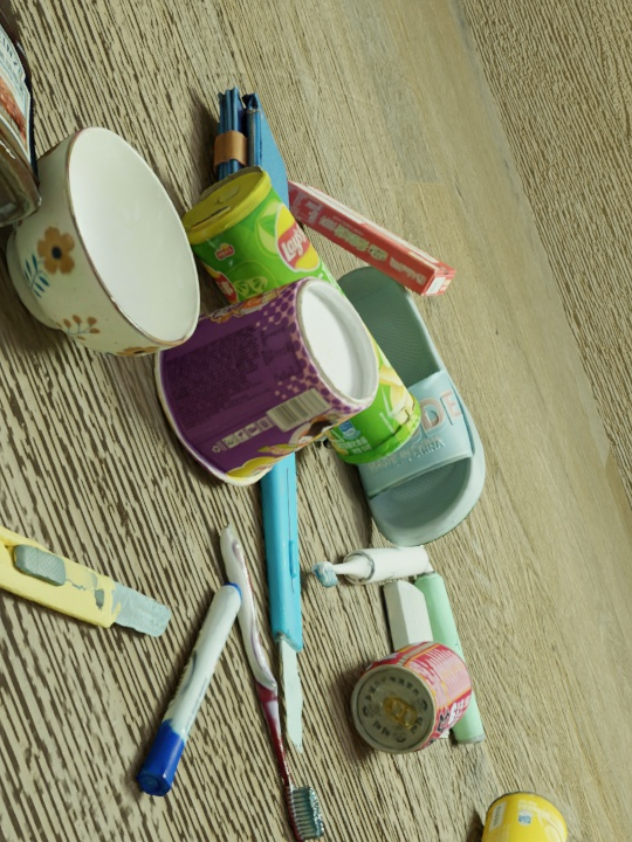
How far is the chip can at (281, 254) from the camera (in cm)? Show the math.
Edges: (217, 184), (384, 457)
True span across the line of sight ≈ 22.2 cm
Span in the image = √((384 - 217)² + (457 - 184)²) = 320 px
Focal length ≈ 1070 px
Distance from the camera = focal length × true span / span in the image = 1070 × 22.2 / 320 = 74.2 cm
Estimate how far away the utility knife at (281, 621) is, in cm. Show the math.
Edges: (284, 457), (294, 749)
True span across the line of sight ≈ 18.6 cm
Span in the image = √((294 - 284)² + (749 - 457)²) = 292 px
Distance from the camera = focal length × true span / span in the image = 1070 × 18.6 / 292 = 68.2 cm
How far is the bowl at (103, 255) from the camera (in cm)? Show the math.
Edges: (103, 128), (103, 353)
True span across the line of sight ≈ 11.2 cm
Span in the image = 353 - 128 = 225 px
Distance from the camera = focal length × true span / span in the image = 1070 × 11.2 / 225 = 53.3 cm
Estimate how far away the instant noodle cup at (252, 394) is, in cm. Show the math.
Edges: (177, 438), (360, 316)
True span across the line of sight ≈ 13.2 cm
Span in the image = √((360 - 177)² + (438 - 316)²) = 220 px
Distance from the camera = focal length × true span / span in the image = 1070 × 13.2 / 220 = 64.2 cm
